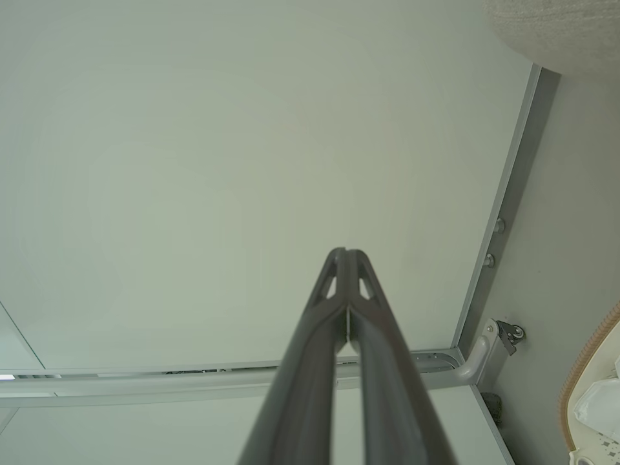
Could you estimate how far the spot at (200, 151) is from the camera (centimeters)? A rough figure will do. 63 cm or so.
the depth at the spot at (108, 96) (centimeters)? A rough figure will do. That's 57 cm.
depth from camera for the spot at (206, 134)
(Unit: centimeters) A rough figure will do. 61 cm, roughly.
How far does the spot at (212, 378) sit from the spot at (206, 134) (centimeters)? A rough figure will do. Just about 63 cm.
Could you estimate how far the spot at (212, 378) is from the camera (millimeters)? Somewhere near 856 mm.
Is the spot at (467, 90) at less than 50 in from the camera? yes
